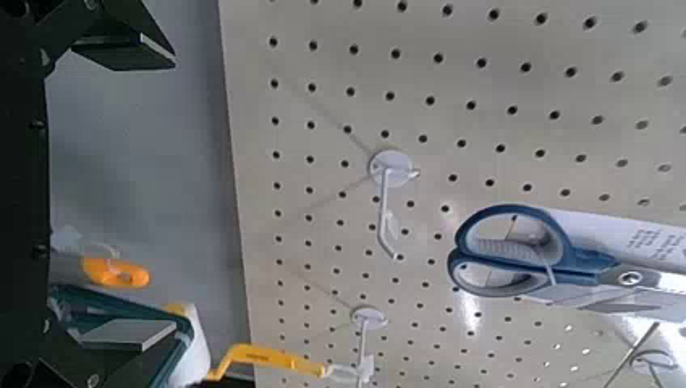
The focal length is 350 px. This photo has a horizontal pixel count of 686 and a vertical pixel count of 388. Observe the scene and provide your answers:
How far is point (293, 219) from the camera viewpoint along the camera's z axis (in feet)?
1.055

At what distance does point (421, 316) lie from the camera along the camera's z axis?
0.360 metres

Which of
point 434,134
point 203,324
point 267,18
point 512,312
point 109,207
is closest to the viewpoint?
point 267,18

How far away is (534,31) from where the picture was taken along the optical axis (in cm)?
22.0

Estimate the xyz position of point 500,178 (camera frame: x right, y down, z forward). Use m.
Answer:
(0.121, -0.015, 0.273)

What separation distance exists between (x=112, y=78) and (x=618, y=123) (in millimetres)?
406

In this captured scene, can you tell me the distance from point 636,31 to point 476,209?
15.2 centimetres

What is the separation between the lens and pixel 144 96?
315 millimetres

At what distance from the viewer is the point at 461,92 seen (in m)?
0.245

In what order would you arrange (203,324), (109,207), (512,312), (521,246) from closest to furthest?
(521,246) → (512,312) → (109,207) → (203,324)

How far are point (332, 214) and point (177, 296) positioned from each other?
0.889 ft

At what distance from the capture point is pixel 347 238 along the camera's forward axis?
324 mm

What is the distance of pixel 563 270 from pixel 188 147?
0.321m

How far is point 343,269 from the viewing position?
1.126 feet

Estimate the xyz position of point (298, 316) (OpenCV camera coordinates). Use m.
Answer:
(-0.052, 0.131, 0.387)

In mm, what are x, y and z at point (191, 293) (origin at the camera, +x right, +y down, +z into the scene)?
(-193, 121, 441)

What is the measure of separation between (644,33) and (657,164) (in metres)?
0.095

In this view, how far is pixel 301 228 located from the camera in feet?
1.069

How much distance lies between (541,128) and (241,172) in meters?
0.238

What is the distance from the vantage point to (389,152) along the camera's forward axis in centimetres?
27.4

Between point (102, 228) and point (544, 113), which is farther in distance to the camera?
point (102, 228)

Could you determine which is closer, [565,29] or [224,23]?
[565,29]
